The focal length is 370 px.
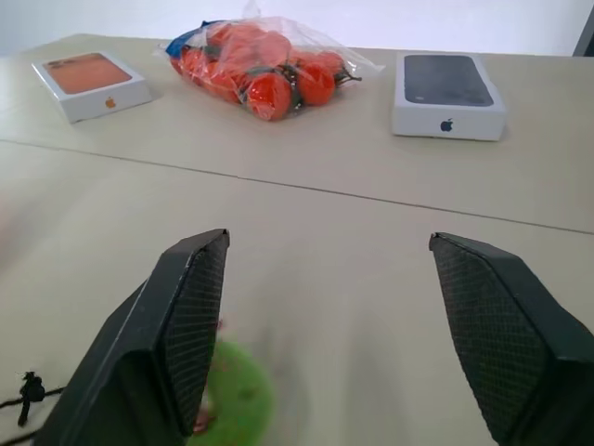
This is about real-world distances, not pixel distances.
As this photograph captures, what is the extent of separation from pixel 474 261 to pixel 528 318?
1.9cm

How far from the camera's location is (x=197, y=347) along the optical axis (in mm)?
72

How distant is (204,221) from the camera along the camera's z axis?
0.255m

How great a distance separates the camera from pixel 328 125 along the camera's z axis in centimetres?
36.3

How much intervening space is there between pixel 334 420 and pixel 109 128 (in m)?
0.366

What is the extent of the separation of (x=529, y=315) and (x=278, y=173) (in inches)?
9.83

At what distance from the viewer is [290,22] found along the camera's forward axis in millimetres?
472

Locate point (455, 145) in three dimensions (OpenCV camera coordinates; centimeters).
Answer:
(14.1, -6.7, 32.2)

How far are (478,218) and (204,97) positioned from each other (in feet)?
1.119

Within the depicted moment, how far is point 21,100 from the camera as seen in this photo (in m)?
0.461

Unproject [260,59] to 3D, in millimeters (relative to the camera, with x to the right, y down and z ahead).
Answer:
(-37, -178, 403)

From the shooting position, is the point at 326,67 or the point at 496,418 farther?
the point at 326,67

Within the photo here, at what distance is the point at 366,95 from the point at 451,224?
0.234 meters

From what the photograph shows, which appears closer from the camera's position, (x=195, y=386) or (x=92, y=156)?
(x=195, y=386)

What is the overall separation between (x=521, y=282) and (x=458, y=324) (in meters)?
0.022

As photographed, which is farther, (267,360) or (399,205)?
(399,205)

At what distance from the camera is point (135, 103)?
43.4cm

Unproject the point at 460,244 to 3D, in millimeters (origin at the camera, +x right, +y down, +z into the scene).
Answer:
(39, 5, 87)

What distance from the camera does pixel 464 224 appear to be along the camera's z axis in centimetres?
23.6

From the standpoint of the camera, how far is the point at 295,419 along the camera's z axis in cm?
15.0

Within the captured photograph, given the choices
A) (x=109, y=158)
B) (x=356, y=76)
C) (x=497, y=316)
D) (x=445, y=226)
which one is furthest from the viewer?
(x=356, y=76)

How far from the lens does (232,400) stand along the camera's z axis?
15.8cm

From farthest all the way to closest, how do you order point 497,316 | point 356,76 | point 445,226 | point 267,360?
point 356,76 → point 445,226 → point 267,360 → point 497,316
